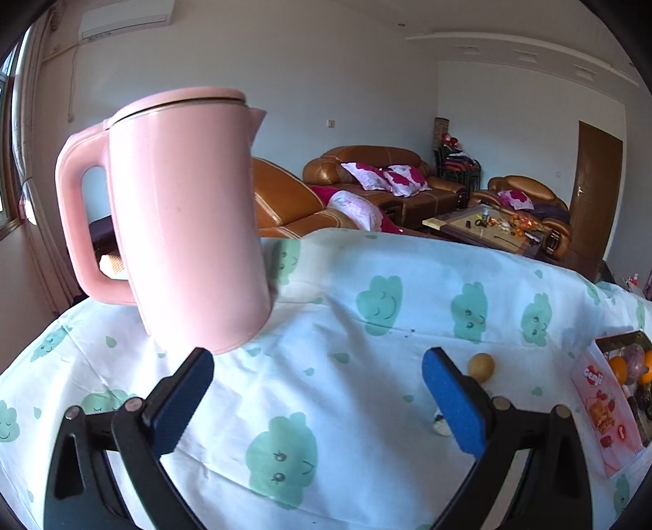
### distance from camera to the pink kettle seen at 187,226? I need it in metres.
0.157m

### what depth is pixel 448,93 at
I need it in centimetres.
339.5cm

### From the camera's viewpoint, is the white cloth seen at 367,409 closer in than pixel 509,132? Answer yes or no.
yes

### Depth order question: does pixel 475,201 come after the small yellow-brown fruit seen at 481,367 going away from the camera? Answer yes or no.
yes

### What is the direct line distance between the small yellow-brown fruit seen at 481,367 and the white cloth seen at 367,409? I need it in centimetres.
10.3cm

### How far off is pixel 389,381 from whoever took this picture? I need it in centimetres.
18.2cm

